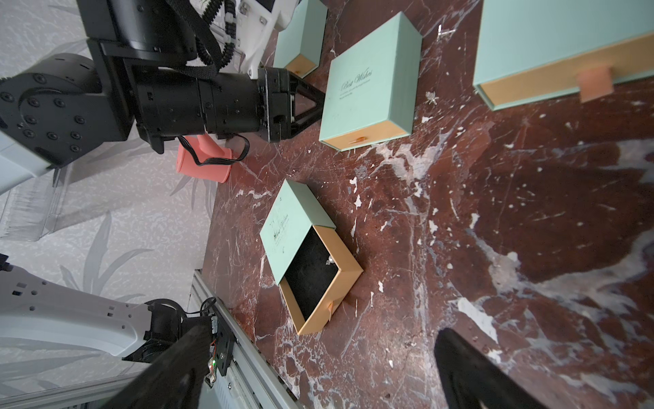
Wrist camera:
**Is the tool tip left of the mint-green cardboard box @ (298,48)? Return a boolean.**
false

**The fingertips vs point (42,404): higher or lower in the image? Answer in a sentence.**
The fingertips are higher in the image.

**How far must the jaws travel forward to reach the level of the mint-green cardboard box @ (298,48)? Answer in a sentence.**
Along the tool axis, the mint-green cardboard box @ (298,48) sits beyond the tool tip by 329mm.

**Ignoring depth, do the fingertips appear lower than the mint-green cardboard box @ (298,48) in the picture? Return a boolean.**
True.

